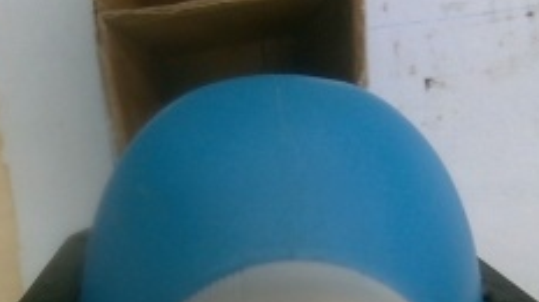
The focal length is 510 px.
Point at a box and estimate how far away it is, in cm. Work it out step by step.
Position in the image: (214, 12)
Edges: (98, 48), (361, 15)
Size in pixels = √((361 - 98)² + (48 - 15)²) = 265 px
Actual size ≈ 9.8 cm
Depth = focal length · actual size / size in pixels = 510 · 9.8 / 265 = 18.9 cm
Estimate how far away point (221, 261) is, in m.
0.078
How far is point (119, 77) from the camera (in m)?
0.205
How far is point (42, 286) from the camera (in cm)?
9.6
